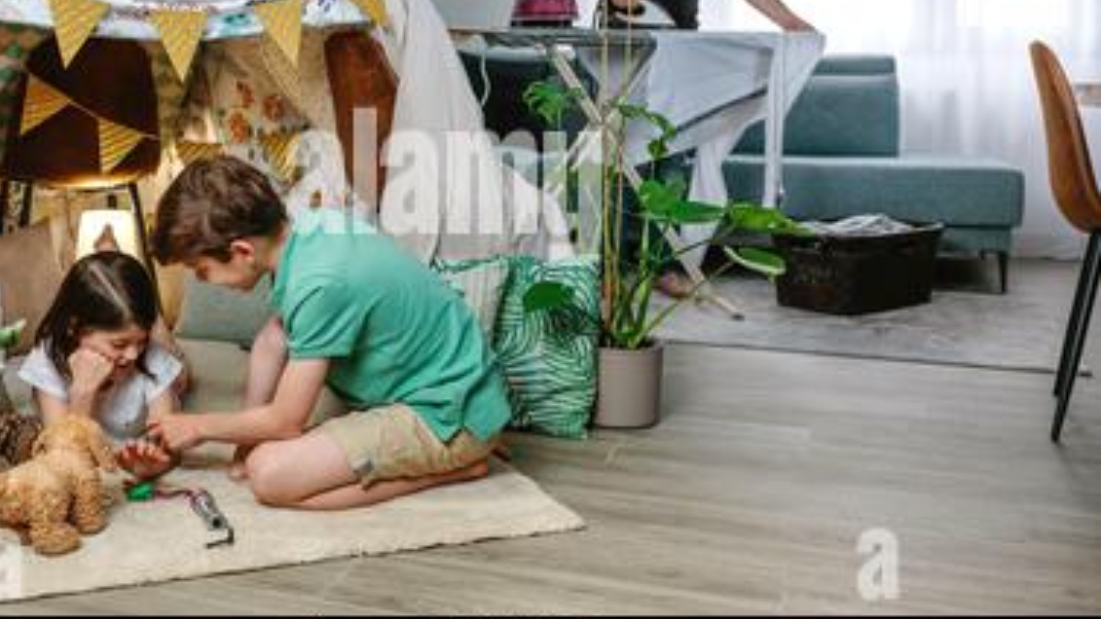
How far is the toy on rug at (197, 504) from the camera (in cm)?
194.5
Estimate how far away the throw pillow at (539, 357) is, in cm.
248.2
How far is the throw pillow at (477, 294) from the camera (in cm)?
247.3
